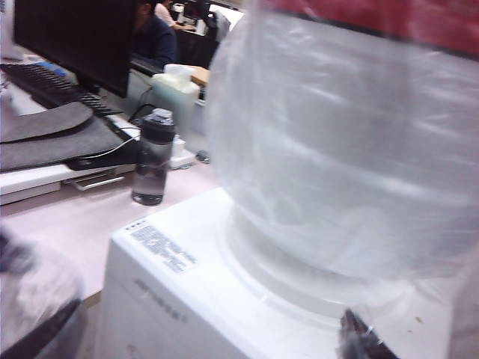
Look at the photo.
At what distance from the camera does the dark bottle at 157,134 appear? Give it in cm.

about 69.6 cm

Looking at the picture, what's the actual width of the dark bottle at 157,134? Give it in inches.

about 2.6 in

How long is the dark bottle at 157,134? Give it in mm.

about 212 mm

